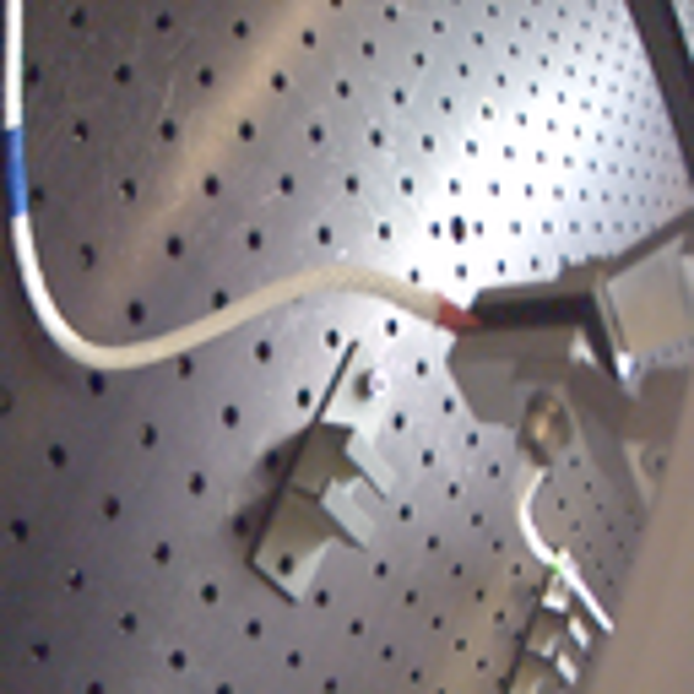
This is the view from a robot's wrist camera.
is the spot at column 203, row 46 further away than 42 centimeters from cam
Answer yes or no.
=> No
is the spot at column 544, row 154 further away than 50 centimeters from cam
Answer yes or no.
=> No
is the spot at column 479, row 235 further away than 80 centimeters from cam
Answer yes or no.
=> No
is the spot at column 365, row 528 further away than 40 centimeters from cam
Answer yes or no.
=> No
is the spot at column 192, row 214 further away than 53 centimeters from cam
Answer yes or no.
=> No
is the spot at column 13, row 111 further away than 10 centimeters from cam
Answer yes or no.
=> Yes
